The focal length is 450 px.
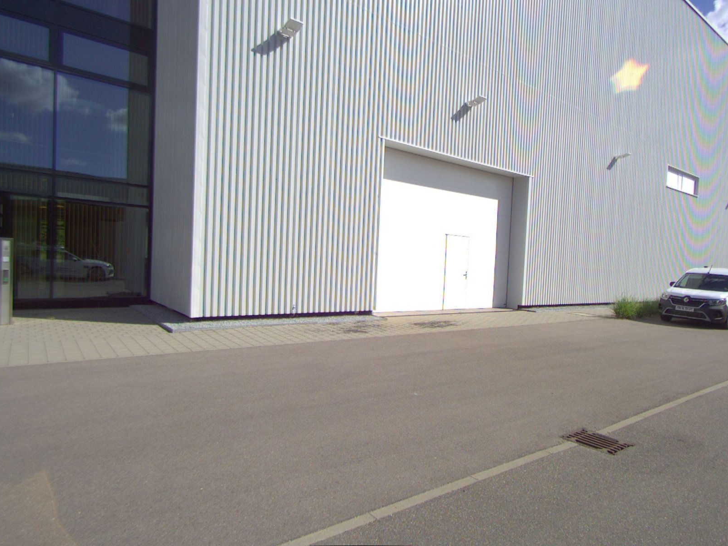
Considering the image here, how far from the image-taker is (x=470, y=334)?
30.7 feet

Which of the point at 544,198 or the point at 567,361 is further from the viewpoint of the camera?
the point at 544,198

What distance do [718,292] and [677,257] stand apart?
1188 centimetres

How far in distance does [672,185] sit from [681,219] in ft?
6.68

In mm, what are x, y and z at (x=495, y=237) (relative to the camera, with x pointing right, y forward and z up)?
(4534, 15465, 1189)

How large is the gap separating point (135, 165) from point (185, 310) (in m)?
6.55

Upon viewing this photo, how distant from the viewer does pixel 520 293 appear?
15386mm

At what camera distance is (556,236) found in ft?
54.3

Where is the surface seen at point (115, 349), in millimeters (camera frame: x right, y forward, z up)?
(-3513, 6307, -1043)

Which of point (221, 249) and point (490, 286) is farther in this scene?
point (490, 286)

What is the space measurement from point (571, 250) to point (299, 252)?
11855mm

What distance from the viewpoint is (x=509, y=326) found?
419 inches

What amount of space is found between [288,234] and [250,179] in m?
1.39

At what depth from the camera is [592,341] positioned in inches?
374

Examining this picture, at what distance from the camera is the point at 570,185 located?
55.7ft

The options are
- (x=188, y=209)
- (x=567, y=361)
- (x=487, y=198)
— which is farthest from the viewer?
(x=487, y=198)

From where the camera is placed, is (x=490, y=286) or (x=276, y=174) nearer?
(x=276, y=174)

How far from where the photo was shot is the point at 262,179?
953cm

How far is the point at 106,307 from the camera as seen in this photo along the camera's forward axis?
34.2ft

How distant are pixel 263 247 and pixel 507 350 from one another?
5.34 meters

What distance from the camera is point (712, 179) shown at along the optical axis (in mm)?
26387

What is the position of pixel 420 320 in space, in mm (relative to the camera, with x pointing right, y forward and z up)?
(1362, 10826, -1099)

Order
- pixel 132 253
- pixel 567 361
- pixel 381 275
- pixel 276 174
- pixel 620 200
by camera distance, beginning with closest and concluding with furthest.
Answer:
pixel 567 361 < pixel 276 174 < pixel 381 275 < pixel 132 253 < pixel 620 200
